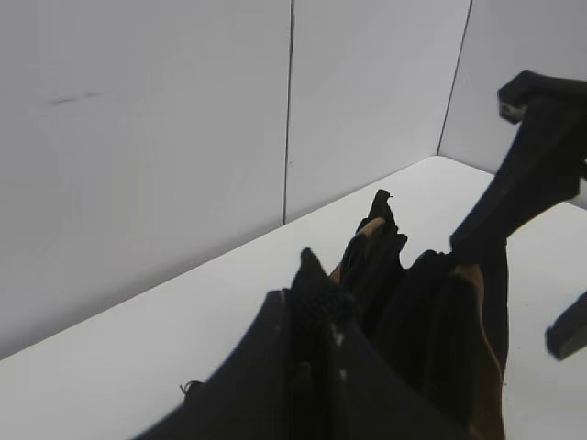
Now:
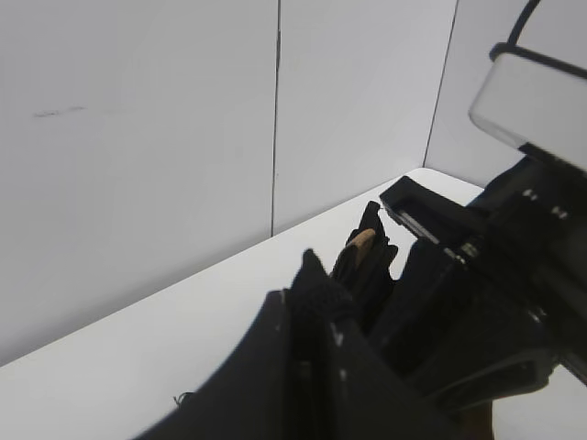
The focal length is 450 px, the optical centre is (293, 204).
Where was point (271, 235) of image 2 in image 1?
[284, 223]
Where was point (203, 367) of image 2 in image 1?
[212, 356]
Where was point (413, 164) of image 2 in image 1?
[427, 152]
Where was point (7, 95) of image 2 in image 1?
[15, 79]
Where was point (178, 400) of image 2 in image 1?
[184, 388]
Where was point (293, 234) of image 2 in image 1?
[303, 223]
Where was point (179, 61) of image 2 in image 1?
[190, 45]
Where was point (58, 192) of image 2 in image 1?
[67, 179]
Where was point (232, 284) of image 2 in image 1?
[242, 273]
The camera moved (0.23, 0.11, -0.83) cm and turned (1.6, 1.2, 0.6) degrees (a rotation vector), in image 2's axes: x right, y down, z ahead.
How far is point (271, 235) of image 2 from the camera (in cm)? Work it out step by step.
Match in image 1: (284, 223)
Lens distortion: small
Without the rotation = (284, 223) rotated by (-1.6, -1.2, -0.6) degrees = (275, 236)
Shift in x = 275 − 271 = 4 px, too small to triangulate
Estimated depth ≈ 60.1 cm
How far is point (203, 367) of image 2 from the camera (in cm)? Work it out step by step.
Match in image 1: (212, 356)
Lens distortion: small
Without the rotation = (212, 356) rotated by (-1.6, -1.2, -0.6) degrees = (203, 372)
Shift in y = 372 − 367 = 5 px, too small to triangulate
Estimated depth ≈ 39.2 cm
